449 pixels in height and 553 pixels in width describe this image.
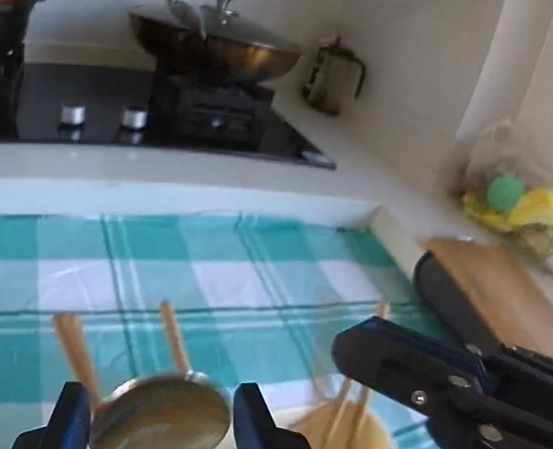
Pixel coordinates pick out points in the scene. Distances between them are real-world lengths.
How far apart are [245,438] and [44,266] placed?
0.37 meters

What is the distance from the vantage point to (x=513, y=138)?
80.6 cm

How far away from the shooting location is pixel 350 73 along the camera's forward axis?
1.03 metres

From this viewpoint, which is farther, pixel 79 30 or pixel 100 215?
pixel 79 30

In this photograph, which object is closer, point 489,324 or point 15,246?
point 15,246

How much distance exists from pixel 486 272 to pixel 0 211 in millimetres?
642

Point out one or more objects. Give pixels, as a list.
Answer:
- glossy steel spoon [159, 425]

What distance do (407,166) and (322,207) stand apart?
0.37m

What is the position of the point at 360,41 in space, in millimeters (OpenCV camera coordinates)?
(235, -461, 1033)

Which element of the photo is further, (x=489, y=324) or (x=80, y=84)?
(x=80, y=84)

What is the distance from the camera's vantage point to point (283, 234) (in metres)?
0.60

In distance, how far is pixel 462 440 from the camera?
0.10m

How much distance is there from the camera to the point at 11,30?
21.45 inches

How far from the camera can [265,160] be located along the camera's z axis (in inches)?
26.13

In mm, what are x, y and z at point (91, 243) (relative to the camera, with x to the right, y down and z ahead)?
(-201, 18, 446)

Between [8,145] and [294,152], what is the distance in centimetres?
44.7

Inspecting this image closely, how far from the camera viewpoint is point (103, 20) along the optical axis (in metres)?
0.86

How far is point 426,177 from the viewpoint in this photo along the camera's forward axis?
0.87 meters
